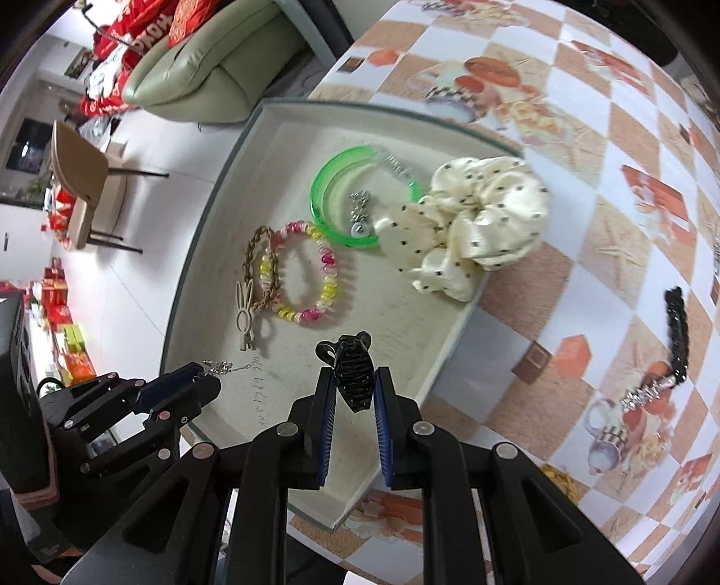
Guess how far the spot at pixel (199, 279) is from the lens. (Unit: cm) approximately 22.0cm
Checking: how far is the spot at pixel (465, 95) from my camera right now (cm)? approximately 16.3cm
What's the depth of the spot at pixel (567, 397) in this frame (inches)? approximately 5.6in
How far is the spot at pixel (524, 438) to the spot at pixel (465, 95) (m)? approximately 0.266m
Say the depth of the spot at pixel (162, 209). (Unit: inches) approximately 44.7in
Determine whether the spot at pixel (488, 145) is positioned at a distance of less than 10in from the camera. yes
